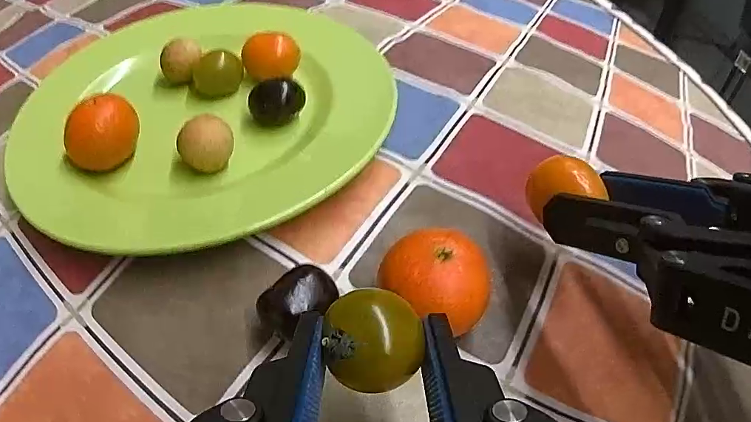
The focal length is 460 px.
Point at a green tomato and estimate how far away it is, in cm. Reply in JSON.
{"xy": [371, 341], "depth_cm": 10.7}
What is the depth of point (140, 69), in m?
0.258
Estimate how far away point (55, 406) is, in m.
0.125
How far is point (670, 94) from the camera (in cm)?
32.4
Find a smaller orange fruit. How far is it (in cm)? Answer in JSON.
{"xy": [560, 174], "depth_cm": 17.1}
